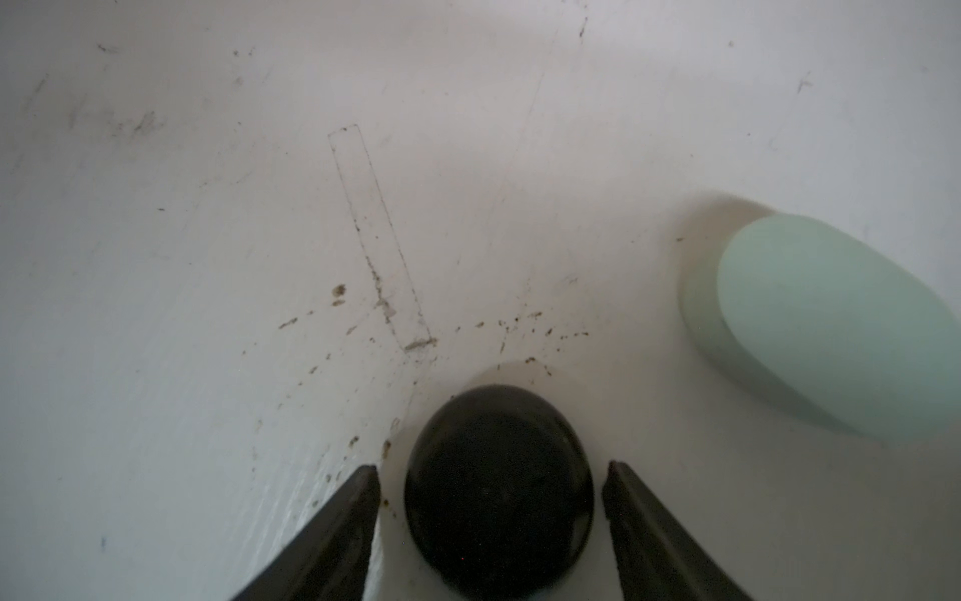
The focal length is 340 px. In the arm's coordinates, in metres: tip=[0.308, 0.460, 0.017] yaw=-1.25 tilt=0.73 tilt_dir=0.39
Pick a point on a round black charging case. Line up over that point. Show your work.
Round black charging case: at (499, 495)
Going straight down, the gripper lands at: (489, 483)
Gap right in the picture ≈ 0.003 m
Gap up in the picture ≈ 0.001 m
Picture right, in the arm's axes = (cos(yaw), sin(yaw)) = (cos(-1.25), sin(-1.25)) = (0.315, -0.949)
Picture up, in the arm's axes = (-sin(yaw), cos(yaw)) = (0.949, 0.315)
Move = gap right × picture right + gap up × picture up = 0.003 × (0.315, -0.949) + 0.001 × (0.949, 0.315) = (0.002, -0.003) m
New position = tip + move = (0.308, 0.460) + (0.002, -0.003) = (0.310, 0.457) m
Distance to move = √(0.002² + (-0.003)²) = 0.004 m
Lined up before moving (within 0.02 m)? 0.004 < 0.02, so yes
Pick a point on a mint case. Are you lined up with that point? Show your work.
Mint case: at (832, 322)
Going straight down, the gripper lands at: (489, 483)
Gap right in the picture ≈ 0.084 m
Gap up in the picture ≈ 0.038 m
Picture right, in the arm's axes = (cos(yaw), sin(yaw)) = (cos(-1.25), sin(-1.25)) = (0.315, -0.949)
Picture up, in the arm's axes = (-sin(yaw), cos(yaw)) = (0.949, 0.315)
Move = gap right × picture right + gap up × picture up = 0.084 × (0.315, -0.949) + 0.038 × (0.949, 0.315) = (0.063, -0.068) m
New position = tip + move = (0.308, 0.460) + (0.063, -0.068) = (0.371, 0.392) m
Distance to move = √(0.063² + (-0.068)²) = 0.093 m
Lined up (within 0.02 m)? 0.093 ≥ 0.02, so no
